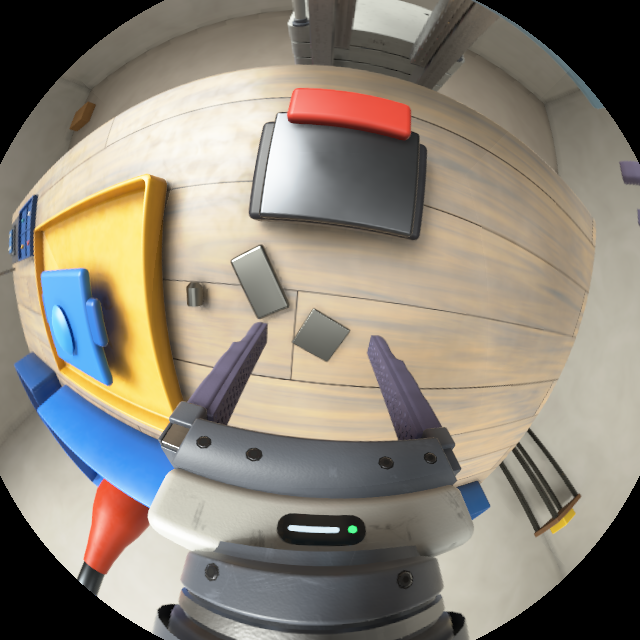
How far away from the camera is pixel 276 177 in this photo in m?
0.177

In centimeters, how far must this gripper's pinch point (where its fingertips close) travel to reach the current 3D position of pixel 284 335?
13.7

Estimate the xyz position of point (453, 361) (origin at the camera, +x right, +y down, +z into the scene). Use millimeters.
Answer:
(226, 70, 310)

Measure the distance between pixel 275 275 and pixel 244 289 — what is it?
45 mm

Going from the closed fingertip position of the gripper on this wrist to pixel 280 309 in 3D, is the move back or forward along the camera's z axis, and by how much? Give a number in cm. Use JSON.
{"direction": "forward", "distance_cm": 10.5}

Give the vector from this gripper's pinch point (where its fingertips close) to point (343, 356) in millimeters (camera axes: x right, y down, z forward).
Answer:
(35, 38, 138)

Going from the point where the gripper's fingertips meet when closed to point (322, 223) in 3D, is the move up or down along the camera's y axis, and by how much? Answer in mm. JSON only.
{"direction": "up", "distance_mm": 120}

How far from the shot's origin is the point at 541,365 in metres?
0.323

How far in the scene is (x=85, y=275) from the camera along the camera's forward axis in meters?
0.200

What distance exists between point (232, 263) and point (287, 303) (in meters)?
0.089

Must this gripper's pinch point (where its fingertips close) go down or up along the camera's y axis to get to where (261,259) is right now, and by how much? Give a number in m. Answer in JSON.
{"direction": "up", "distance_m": 0.089}

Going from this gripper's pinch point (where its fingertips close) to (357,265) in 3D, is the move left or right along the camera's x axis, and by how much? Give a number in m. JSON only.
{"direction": "right", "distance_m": 0.048}

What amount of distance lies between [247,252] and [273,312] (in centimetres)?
8.4

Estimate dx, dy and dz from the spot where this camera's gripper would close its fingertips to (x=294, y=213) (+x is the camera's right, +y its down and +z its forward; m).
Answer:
(-0.024, -0.119, 0.023)

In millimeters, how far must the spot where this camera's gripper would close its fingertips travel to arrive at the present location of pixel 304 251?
135

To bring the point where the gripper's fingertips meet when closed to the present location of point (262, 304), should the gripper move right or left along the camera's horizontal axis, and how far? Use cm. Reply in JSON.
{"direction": "left", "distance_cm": 7.3}

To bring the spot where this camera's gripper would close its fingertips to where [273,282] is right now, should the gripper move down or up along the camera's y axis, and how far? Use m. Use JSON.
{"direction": "up", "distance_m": 0.062}

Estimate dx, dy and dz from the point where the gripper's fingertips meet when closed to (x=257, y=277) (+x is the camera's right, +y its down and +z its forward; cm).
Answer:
(-7.7, -6.8, 9.0)

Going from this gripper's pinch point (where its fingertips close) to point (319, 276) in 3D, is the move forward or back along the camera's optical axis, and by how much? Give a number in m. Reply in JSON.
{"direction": "forward", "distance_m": 0.100}

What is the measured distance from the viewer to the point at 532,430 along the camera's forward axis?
3.121 ft
